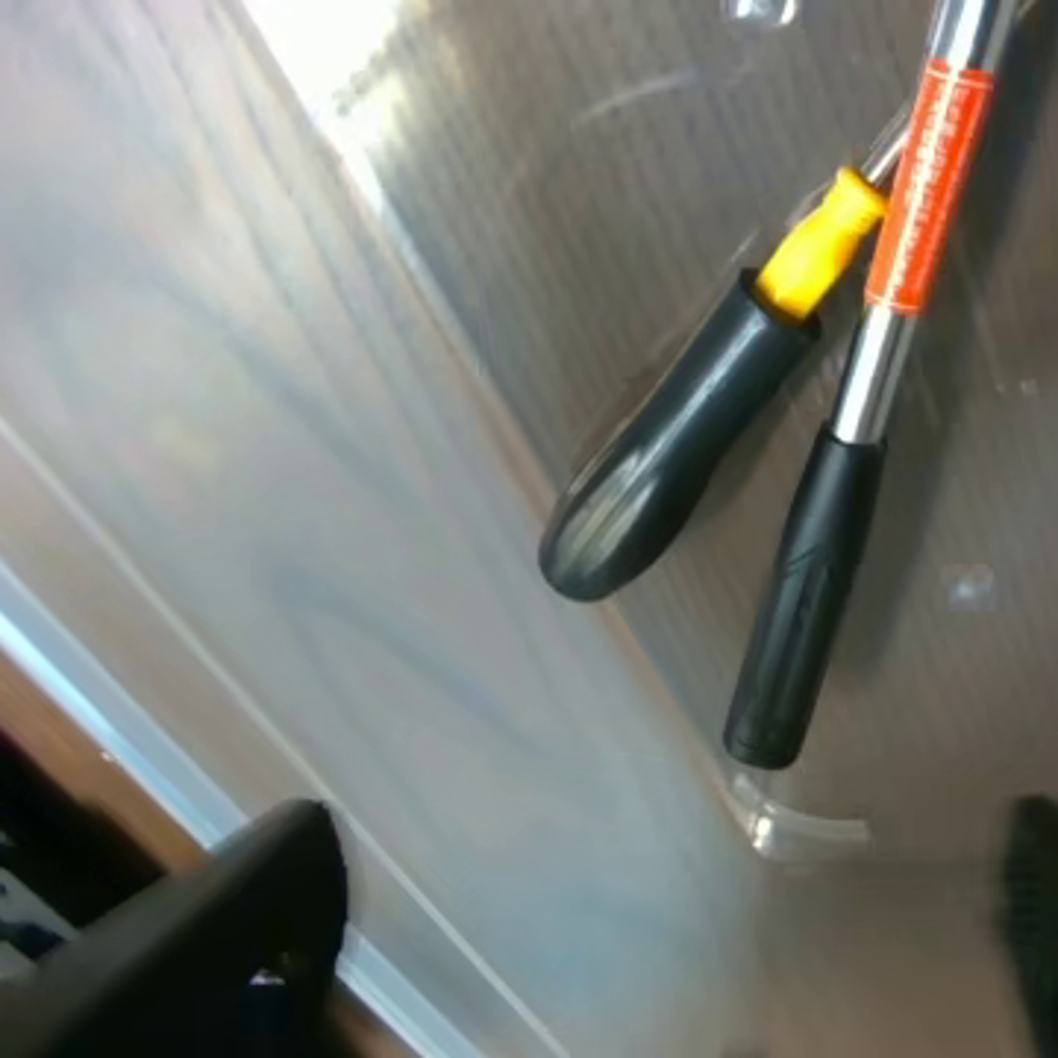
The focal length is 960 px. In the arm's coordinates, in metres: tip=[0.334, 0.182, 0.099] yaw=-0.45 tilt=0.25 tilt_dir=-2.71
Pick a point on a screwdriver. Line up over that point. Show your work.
Screwdriver: at (830, 515)
Going straight down, the gripper lands at: (741, 422)
Offset right in the image ≈ 0.017 m
Offset up in the image ≈ -0.017 m
Image right, in the arm's axes = (cos(yaw), sin(yaw)) = (cos(-0.45), sin(-0.45)) = (0.900, -0.435)
Image up, in the arm's axes = (-sin(yaw), cos(yaw)) = (0.435, 0.900)
Move = offset right × image right + offset up × image up = 0.017 × (0.900, -0.435) + (-0.017) × (0.435, 0.900) = (0.008, -0.023) m
Target = tip + move = (0.334, 0.182) + (0.008, -0.023) = (0.342, 0.159) m
Distance to move = √(0.008² + (-0.023)²) = 0.024 m
Lined up before moving (within 0.02 m)? 0.024 ≥ 0.02, so no
